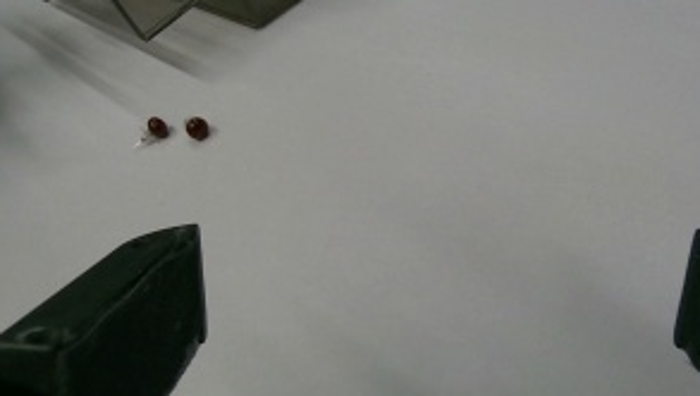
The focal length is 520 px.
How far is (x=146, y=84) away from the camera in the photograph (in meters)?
0.331

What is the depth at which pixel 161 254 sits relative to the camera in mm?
77

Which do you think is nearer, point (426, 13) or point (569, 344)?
point (569, 344)

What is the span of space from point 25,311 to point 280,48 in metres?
0.190

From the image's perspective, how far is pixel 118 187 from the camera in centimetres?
27.0

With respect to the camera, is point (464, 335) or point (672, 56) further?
point (672, 56)

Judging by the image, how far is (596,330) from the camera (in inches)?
6.05

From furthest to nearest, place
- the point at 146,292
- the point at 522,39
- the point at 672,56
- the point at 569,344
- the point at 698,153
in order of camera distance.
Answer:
1. the point at 522,39
2. the point at 672,56
3. the point at 698,153
4. the point at 569,344
5. the point at 146,292

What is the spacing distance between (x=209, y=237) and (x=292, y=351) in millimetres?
73

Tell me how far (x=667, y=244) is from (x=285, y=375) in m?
0.135

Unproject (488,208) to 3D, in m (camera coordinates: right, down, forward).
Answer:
(0.053, 0.004, 0.195)

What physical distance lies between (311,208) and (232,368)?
0.235 feet

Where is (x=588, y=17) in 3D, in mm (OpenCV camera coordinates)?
(119, -90, 252)

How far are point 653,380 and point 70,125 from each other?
0.328 m

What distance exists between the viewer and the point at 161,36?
0.369m

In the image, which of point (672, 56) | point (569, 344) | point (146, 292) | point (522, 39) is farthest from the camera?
point (522, 39)

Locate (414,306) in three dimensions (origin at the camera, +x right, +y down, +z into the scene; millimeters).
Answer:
(22, 38, 178)

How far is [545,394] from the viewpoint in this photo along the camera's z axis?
14.6 cm

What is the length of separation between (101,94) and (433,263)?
0.844 feet

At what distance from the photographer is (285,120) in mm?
267

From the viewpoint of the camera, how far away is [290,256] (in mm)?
208

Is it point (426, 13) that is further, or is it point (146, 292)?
point (426, 13)

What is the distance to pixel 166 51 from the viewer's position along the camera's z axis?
13.89 inches
